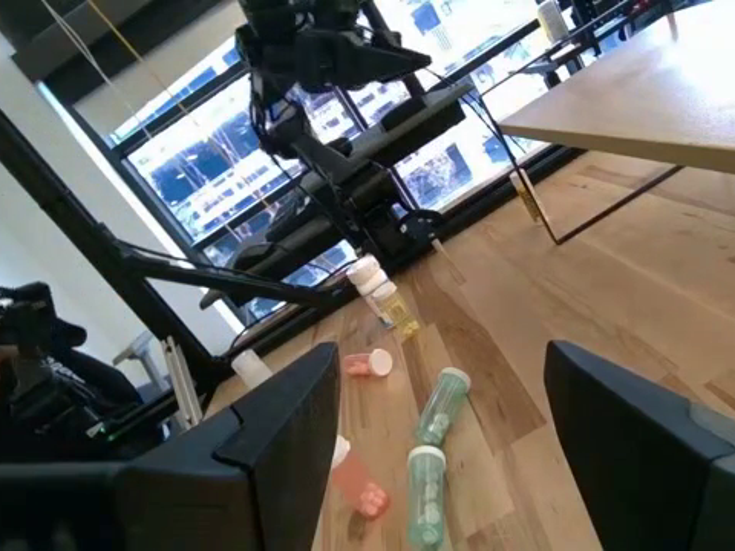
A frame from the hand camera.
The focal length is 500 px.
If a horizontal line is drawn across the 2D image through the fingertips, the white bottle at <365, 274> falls above it.
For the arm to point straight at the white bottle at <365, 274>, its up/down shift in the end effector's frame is 12.7 cm down.
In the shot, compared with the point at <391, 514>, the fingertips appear higher.
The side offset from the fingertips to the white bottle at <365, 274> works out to 5.1 cm left.
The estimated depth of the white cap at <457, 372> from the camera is 40.7 cm.
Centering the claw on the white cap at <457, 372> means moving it 3.3 cm right and 16.1 cm down.
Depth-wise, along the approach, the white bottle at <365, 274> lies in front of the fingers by 39.6 cm.
